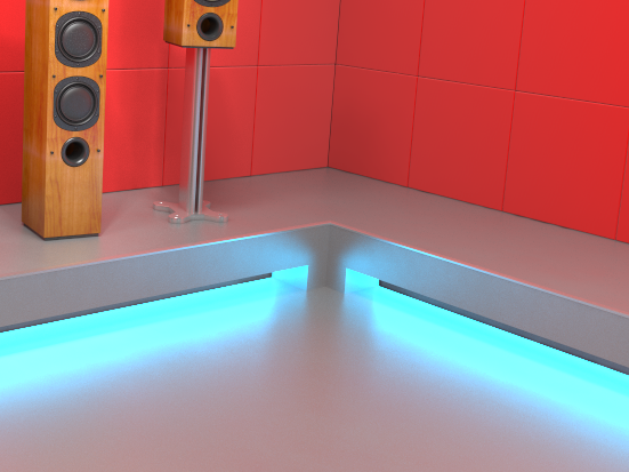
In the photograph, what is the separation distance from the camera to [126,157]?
407 centimetres

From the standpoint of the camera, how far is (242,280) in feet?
12.7

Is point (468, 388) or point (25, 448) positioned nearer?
point (25, 448)

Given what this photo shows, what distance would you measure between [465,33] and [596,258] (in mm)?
1163

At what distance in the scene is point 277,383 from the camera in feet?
9.76

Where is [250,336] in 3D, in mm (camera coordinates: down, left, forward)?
(326, 210, 3322)

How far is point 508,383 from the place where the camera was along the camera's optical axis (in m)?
3.14

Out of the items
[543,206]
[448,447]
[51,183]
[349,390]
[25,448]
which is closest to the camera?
[25,448]

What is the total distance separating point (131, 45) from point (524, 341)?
1.86m

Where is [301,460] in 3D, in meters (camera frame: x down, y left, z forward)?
(0.55, 0.03, 2.54)

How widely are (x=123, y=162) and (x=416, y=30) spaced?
141 cm

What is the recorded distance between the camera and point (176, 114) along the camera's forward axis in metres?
4.20

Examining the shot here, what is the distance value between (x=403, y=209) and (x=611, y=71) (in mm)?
950

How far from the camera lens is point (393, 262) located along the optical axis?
3.65 m

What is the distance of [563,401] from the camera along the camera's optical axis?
3.04m

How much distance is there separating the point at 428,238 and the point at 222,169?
112cm

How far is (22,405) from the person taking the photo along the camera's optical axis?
8.77ft

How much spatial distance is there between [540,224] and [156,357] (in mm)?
1750

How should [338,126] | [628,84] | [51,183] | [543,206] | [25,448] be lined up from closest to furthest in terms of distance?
[25,448] → [51,183] → [628,84] → [543,206] → [338,126]

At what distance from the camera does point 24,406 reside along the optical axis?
267 cm

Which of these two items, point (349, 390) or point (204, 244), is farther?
point (204, 244)

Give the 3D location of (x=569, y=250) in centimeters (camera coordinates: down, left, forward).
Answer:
(5, -90, 373)
